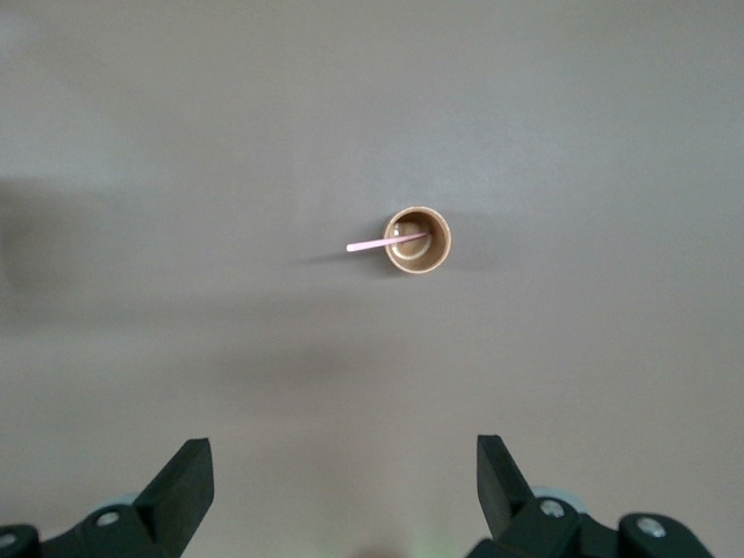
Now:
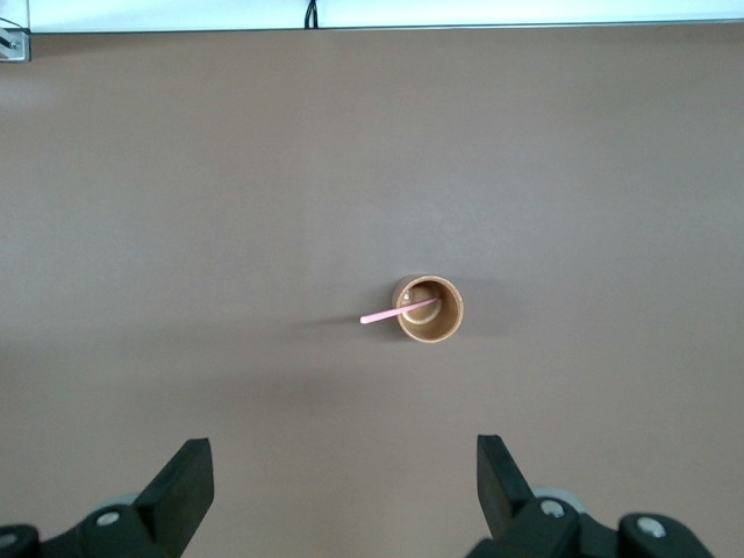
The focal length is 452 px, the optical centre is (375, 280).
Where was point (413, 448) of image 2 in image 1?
[405, 380]
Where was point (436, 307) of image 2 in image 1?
[426, 242]
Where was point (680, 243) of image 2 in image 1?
[671, 172]
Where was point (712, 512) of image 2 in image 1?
[691, 433]
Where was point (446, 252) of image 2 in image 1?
[436, 187]
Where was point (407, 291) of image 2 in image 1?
[396, 224]
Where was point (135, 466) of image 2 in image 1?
[138, 404]
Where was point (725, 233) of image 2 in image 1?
[718, 160]
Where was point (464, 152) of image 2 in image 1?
[452, 82]
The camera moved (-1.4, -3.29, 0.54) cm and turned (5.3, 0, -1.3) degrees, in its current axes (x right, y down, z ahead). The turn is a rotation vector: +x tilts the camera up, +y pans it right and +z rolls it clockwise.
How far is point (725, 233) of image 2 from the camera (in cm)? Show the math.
In image 1: (718, 160)
Lens distortion: small
Without the rotation = (718, 160) rotated by (-5.3, 0, 1.3) degrees = (714, 211)
Shift in y = 211 − 233 = -22 px
Pixels from centre = 211 − 280 = -69 px
Depth = (focal length × move down − pixels from centre × move ahead) ÷ shift = (452 × (-3.29) − (-69) × 0.54) ÷ (-22) = (-1487.08 − (-37.26)) ÷ (-22) = -1449.82 ÷ (-22) = 65.9 cm
